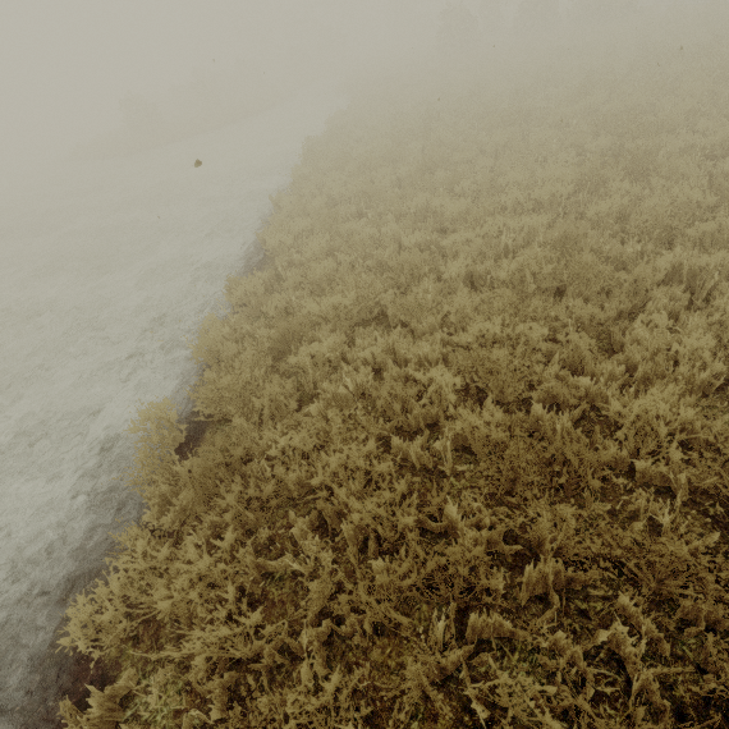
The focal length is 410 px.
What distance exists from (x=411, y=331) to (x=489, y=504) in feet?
8.91

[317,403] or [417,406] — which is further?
[317,403]

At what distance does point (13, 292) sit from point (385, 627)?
12828mm

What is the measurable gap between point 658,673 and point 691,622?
0.52 metres

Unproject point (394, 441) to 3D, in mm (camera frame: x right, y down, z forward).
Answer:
(298, 755, 3988)

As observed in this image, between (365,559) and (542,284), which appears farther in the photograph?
(542,284)

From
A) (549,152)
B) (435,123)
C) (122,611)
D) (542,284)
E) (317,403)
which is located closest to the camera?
(122,611)

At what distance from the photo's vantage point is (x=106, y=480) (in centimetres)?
491

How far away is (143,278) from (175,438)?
6.31 metres

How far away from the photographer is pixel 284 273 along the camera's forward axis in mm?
7462

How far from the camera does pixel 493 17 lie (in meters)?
27.7

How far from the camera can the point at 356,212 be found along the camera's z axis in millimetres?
8933

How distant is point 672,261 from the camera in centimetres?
510

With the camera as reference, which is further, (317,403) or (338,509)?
(317,403)

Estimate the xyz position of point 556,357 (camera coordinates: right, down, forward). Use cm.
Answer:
(200, -7, 421)

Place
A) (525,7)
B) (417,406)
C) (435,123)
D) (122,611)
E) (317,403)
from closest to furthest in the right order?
1. (122,611)
2. (417,406)
3. (317,403)
4. (435,123)
5. (525,7)

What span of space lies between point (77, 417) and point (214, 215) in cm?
824

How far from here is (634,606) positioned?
9.00 feet

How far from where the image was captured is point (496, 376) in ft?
13.4

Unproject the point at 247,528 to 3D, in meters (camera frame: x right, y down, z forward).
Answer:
(-1.09, 1.54, 3.84)

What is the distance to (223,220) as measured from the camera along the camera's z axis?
11815 mm

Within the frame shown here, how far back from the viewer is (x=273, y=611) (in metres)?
3.24

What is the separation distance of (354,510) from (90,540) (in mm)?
2977
